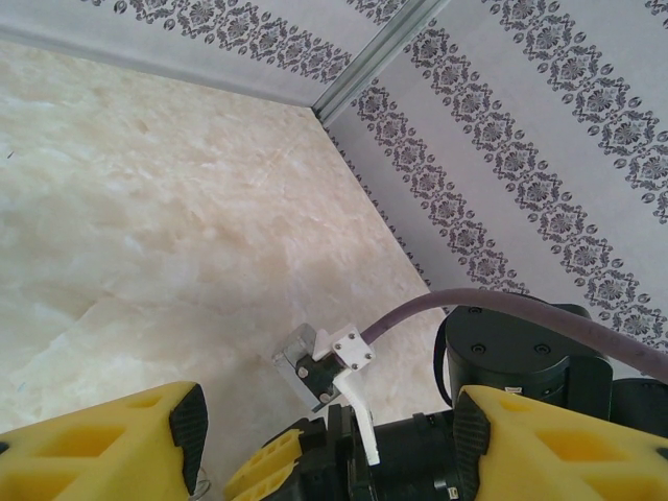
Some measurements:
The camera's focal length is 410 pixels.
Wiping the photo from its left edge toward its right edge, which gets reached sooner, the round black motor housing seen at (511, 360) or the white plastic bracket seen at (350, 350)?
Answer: the white plastic bracket
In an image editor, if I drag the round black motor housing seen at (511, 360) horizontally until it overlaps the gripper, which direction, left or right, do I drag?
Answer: left
